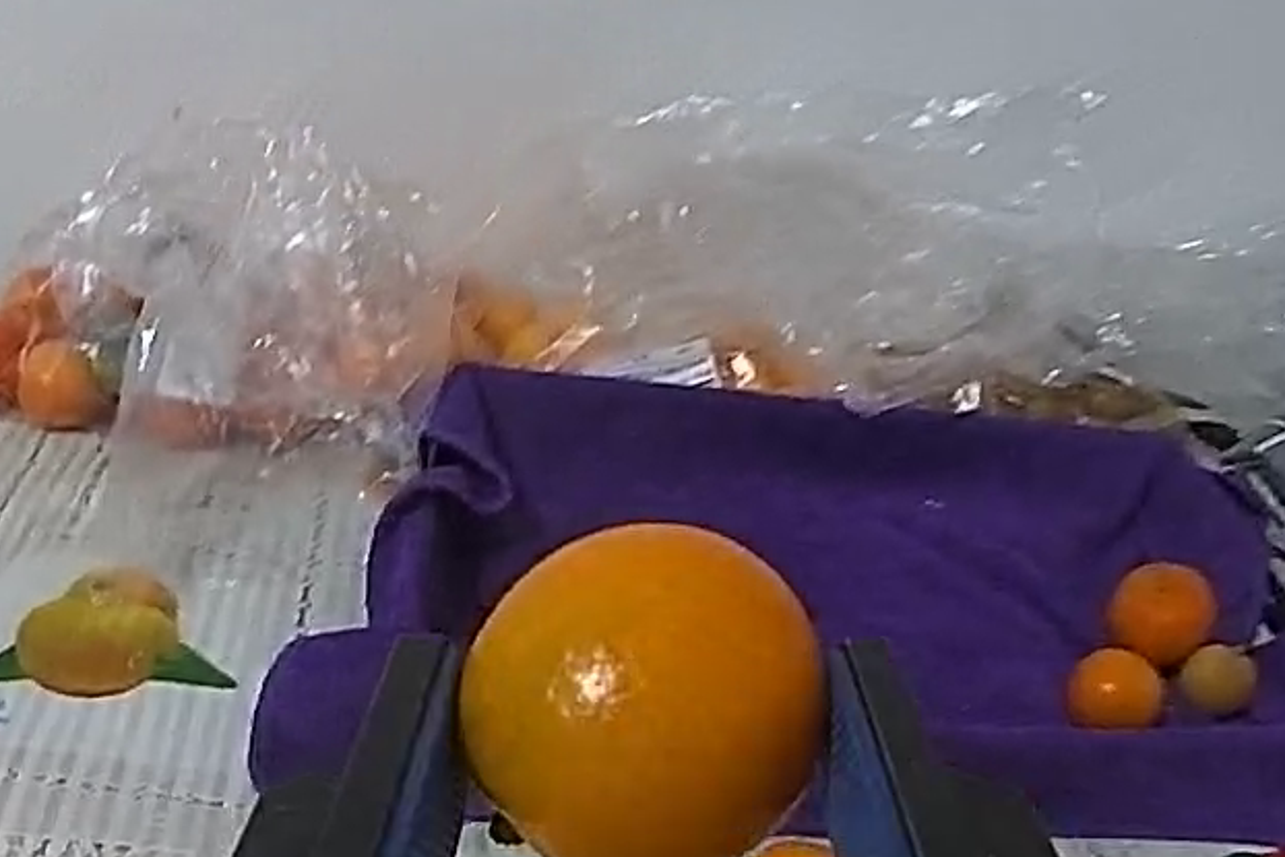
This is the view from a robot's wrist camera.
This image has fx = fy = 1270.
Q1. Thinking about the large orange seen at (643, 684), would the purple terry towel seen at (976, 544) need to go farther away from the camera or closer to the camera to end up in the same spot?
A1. Closer.

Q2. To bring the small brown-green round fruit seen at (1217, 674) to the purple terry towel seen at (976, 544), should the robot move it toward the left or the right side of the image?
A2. Left.

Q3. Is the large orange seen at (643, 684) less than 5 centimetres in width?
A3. Yes.

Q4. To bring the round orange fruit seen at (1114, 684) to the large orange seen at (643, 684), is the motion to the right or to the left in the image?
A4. Left.

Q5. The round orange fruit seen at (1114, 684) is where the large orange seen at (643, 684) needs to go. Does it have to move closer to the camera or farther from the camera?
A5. Farther.

